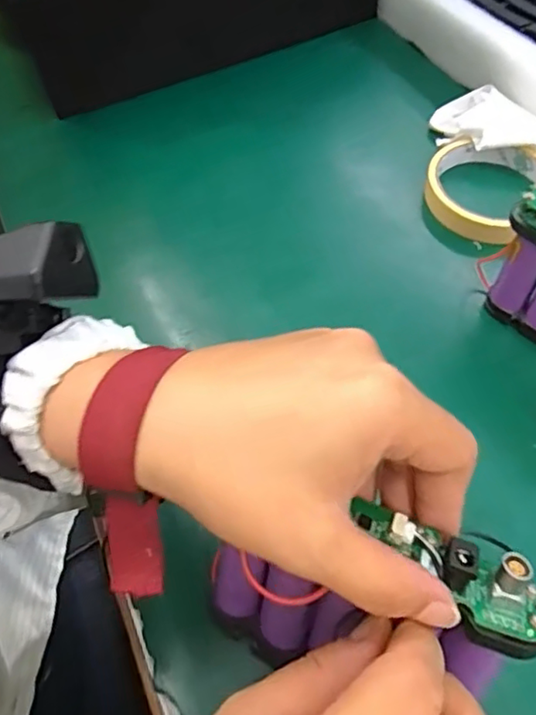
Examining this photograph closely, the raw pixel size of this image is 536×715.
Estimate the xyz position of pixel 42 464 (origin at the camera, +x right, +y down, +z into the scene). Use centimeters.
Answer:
(-7.7, 3.4, 20.3)

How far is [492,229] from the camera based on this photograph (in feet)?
1.239

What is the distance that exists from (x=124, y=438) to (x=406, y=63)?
1.488 feet

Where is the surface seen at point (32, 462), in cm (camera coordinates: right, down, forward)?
(-8.1, 3.4, 20.4)

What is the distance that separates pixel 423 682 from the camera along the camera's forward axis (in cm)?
18.8

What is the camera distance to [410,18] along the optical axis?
0.493 m

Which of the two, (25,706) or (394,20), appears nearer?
(25,706)

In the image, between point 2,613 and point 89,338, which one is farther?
point 2,613

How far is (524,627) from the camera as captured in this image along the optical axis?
0.210 m

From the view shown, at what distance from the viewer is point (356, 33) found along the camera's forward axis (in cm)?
52.8

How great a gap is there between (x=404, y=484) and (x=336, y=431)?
5.6 cm

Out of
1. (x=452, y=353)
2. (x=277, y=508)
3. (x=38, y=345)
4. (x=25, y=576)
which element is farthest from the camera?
(x=25, y=576)

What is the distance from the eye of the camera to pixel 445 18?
45.6cm

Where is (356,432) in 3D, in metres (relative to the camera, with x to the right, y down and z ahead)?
(0.026, 0.020, 0.180)

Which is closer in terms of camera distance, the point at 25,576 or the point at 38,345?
the point at 38,345

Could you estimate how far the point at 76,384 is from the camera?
19.8 centimetres

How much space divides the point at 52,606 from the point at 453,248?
375 millimetres

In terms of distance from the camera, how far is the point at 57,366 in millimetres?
199

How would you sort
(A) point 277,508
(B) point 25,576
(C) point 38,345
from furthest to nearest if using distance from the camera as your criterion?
(B) point 25,576 > (C) point 38,345 > (A) point 277,508

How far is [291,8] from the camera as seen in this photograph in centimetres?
54.1

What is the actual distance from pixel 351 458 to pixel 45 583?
0.355 m
